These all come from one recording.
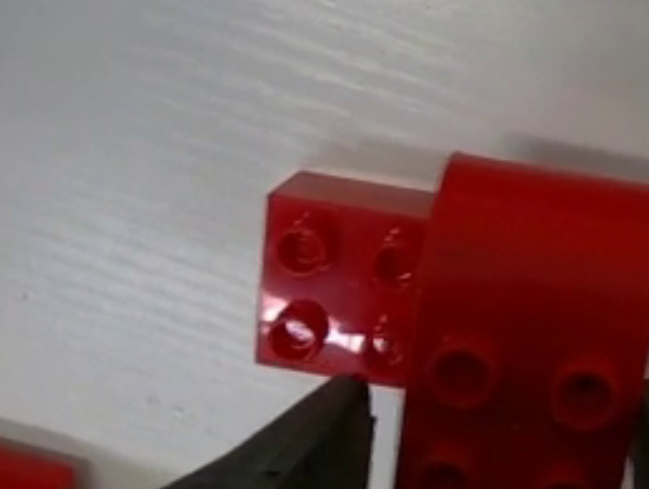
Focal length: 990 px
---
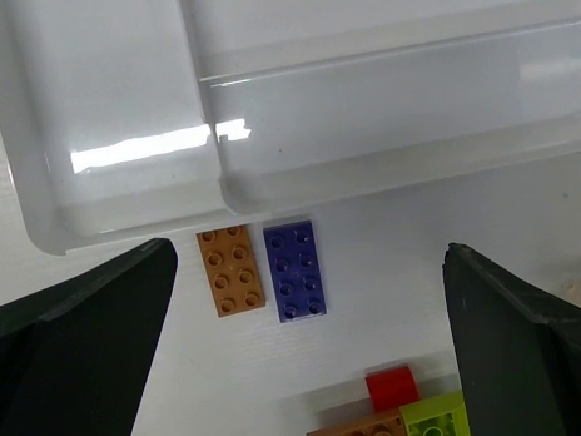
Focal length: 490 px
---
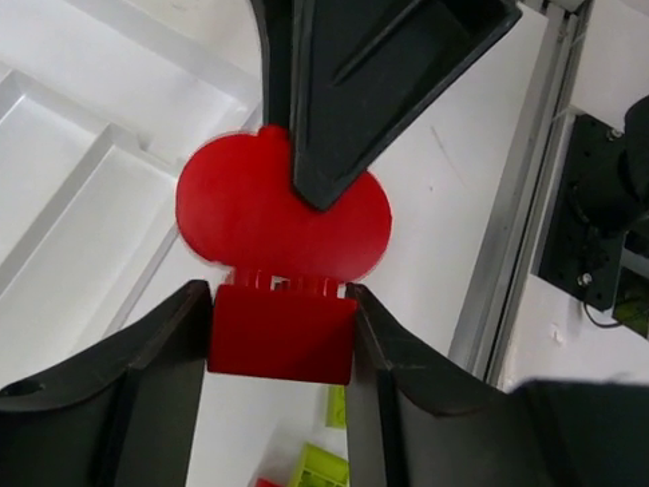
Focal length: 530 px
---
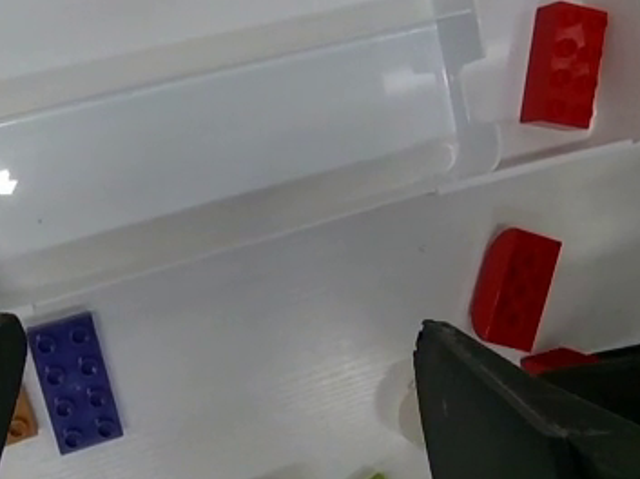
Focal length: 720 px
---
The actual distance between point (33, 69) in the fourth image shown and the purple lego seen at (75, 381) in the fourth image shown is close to 0.15 meters.
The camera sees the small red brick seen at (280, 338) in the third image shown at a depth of 0.13 meters.
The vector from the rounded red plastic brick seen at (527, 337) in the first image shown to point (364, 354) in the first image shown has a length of 0.04 meters.
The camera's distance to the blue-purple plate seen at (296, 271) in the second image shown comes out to 0.32 meters.
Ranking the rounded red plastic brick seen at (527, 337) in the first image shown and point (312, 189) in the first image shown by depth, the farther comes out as point (312, 189) in the first image shown.
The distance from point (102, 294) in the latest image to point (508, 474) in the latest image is 0.27 meters.
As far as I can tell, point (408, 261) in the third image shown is 0.45 meters from the camera.
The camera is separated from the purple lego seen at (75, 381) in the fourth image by 0.33 meters.
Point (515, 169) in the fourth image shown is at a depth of 0.37 meters.
